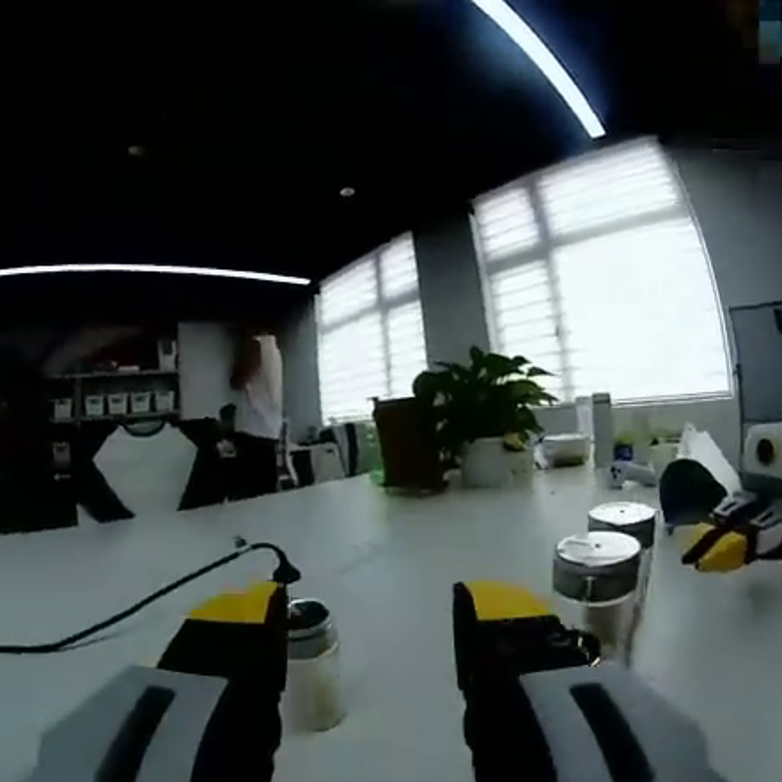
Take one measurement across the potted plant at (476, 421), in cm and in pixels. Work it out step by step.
Physical size ≈ 31.7 cm
Opposite edges: (438, 440), (544, 389)
Size in the image = √((544 - 438)² + (440 - 389)²) = 118 px
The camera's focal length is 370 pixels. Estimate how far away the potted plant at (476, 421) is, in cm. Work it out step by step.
Distance = focal length · physical size / size in the image = 370 · 31.7 / 118 = 99.4 cm
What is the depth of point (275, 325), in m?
5.21
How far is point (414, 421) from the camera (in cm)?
104.5
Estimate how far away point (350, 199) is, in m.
2.98
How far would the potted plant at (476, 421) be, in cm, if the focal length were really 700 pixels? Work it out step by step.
Distance = focal length · physical size / size in the image = 700 · 31.7 / 118 = 188.1 cm
